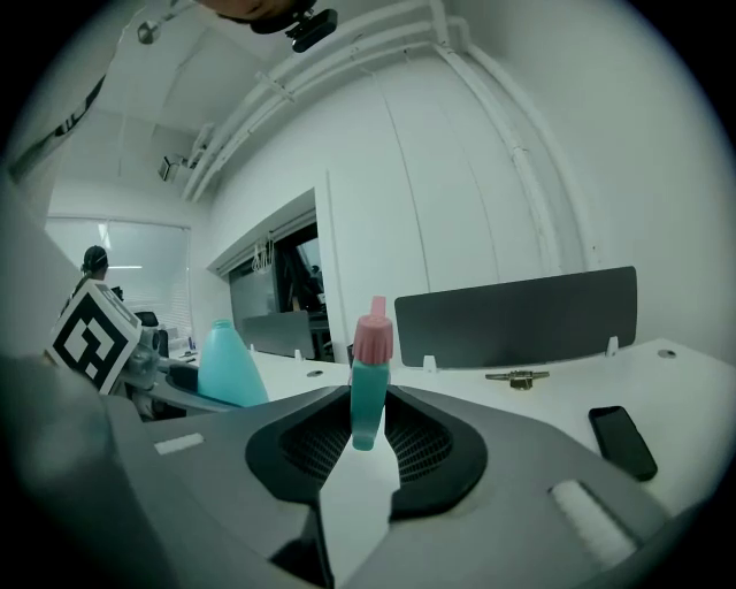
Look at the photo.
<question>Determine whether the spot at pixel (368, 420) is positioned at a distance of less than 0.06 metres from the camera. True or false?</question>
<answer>false</answer>
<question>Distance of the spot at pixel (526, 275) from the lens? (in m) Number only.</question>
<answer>0.551</answer>
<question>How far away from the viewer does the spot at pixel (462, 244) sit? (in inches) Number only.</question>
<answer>25.7</answer>
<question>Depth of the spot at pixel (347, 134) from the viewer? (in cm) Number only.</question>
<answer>84.3</answer>
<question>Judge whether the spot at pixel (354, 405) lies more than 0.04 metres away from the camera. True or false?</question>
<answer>true</answer>
